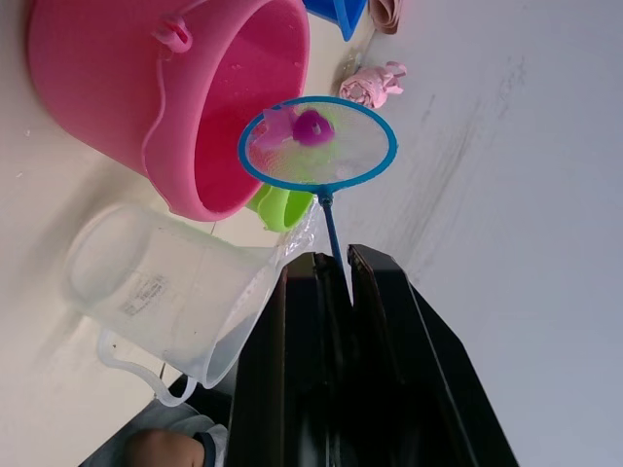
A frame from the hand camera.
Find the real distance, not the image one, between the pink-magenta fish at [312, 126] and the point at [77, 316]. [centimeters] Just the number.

24.9

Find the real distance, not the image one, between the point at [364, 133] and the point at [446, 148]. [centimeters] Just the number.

62.0

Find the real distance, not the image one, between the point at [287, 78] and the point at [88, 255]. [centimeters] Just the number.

18.5

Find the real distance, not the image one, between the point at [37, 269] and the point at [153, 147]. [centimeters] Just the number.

15.9

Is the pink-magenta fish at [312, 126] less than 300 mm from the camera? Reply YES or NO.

YES.

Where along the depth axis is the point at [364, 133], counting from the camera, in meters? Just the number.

0.197

